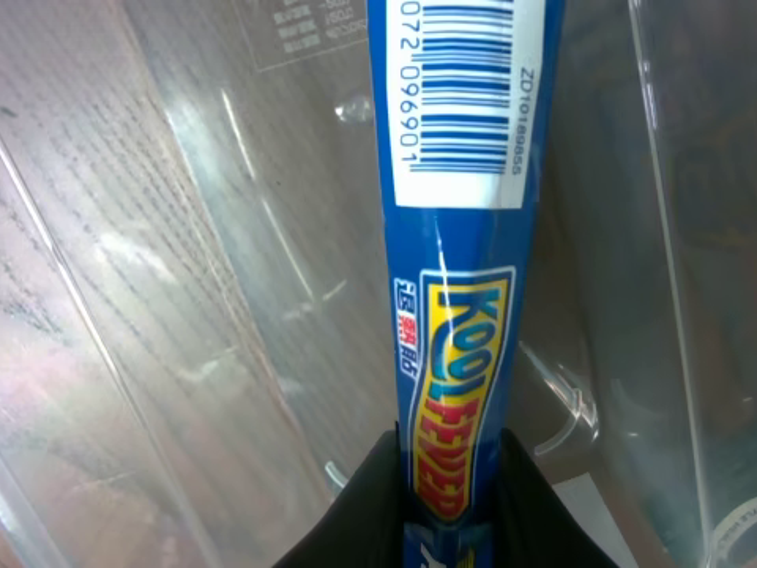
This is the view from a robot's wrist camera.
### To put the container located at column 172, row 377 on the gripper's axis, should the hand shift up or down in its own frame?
down

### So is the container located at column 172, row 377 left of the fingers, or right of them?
left

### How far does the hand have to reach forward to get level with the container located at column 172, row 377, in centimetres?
7.7 centimetres

